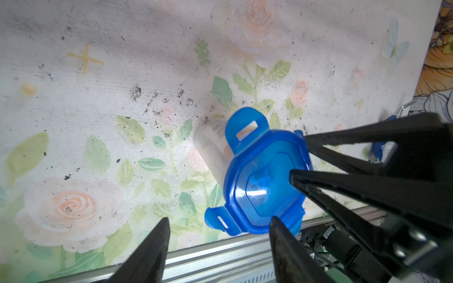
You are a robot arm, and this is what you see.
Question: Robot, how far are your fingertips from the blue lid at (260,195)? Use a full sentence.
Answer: The blue lid lies roughly 5.2 centimeters from the fingertips.

